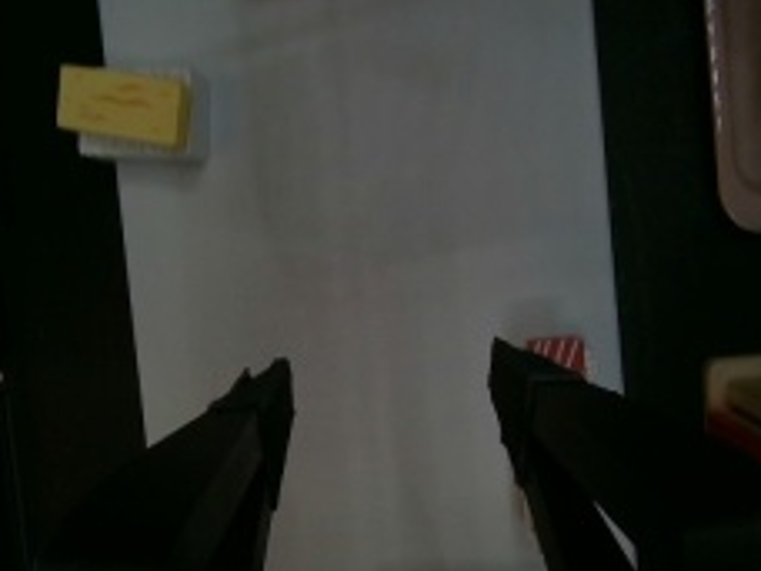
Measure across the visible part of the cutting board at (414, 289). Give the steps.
Actual span ~ 27.3 cm
Endpoints: (130, 313), (612, 273)
Span in pixels = sqrt((612 - 130)**2 + (313 - 273)**2) = 484 px
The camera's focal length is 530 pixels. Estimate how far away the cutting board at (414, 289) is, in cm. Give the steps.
Distance = focal length * actual span / span in pixels = 530 * 27.3 / 484 = 29.9 cm
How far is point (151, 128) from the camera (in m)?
0.284
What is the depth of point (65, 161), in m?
0.323
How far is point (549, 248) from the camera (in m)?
0.272
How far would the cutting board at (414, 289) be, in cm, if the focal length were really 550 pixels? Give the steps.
Distance = focal length * actual span / span in pixels = 550 * 27.3 / 484 = 31.0 cm
